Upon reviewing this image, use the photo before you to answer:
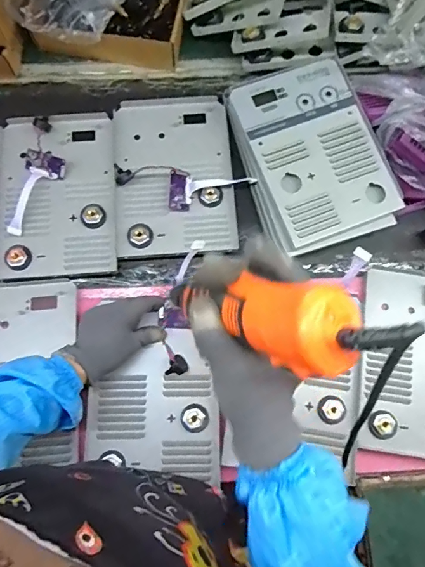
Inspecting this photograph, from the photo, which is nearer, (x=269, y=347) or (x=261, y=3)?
(x=269, y=347)

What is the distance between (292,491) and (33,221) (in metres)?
0.546

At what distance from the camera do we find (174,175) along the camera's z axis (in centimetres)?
68.6

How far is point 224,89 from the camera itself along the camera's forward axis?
0.745 meters

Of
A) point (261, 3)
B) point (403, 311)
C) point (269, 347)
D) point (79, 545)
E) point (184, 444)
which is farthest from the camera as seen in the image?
point (261, 3)

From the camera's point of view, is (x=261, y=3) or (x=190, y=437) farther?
(x=261, y=3)

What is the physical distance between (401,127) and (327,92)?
4.95 inches

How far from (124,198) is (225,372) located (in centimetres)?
45.9

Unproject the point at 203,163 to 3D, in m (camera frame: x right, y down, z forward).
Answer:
(-0.015, -0.194, 0.713)

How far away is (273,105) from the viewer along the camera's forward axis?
67.7 centimetres

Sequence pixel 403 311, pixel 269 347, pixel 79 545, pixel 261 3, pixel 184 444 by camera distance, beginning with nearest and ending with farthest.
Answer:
pixel 269 347
pixel 79 545
pixel 184 444
pixel 403 311
pixel 261 3

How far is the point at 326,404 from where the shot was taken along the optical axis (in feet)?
2.052

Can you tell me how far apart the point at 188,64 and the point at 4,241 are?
1.423 feet

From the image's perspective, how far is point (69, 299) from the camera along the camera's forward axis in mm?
658

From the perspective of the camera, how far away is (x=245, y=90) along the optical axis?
67.9 centimetres

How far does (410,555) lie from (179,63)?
2.755 ft

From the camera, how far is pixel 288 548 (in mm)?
300

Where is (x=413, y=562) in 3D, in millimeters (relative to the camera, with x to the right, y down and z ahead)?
(280, 388, 616)

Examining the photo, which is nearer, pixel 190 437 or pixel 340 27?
pixel 190 437

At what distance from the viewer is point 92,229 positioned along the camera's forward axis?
677 millimetres

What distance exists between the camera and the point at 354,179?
0.663m

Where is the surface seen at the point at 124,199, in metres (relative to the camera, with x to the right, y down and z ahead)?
(-0.136, -0.130, 0.686)

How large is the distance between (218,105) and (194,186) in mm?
167
